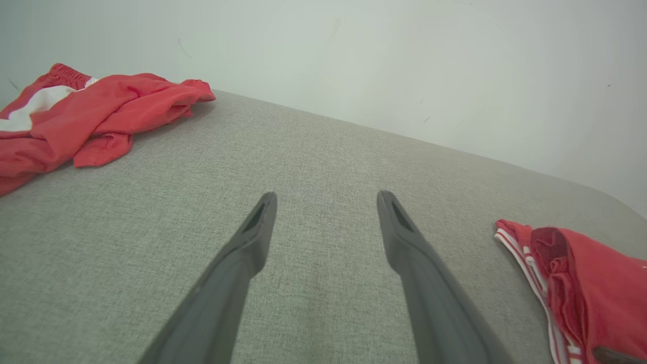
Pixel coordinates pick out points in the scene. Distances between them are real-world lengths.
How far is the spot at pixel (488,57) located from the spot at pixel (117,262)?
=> ~0.686 m
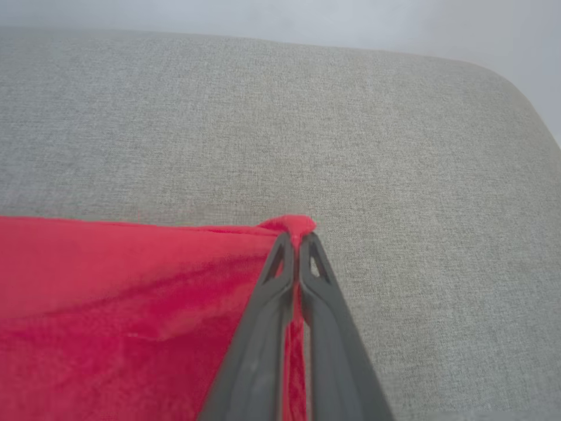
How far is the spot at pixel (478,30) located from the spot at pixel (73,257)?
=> ~0.545 m
